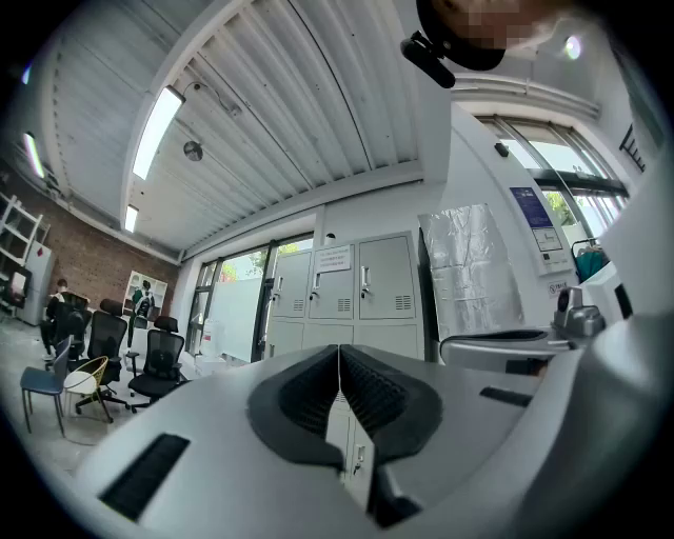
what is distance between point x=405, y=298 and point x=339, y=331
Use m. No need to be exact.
0.35
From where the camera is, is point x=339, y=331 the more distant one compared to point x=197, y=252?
Nope.
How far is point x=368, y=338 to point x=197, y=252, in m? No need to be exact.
4.05
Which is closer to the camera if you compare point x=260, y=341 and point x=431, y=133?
point x=431, y=133
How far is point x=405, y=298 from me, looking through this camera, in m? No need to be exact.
0.68
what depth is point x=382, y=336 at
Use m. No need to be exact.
0.66
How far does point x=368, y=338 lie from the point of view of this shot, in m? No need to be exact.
0.69
